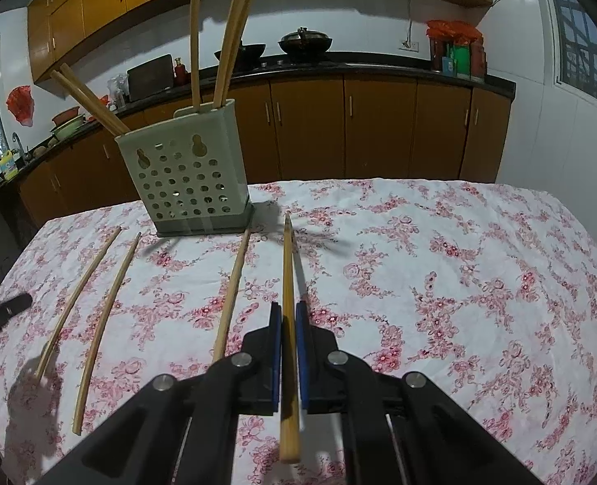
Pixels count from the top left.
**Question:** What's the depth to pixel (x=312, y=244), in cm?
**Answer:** 27.0 centimeters

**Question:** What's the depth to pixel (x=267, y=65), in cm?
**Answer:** 120.0 centimeters

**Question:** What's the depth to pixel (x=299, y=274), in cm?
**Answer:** 23.9 centimeters

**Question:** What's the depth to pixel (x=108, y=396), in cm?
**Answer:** 13.8 centimeters

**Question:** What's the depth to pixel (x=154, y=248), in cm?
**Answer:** 28.5 centimeters

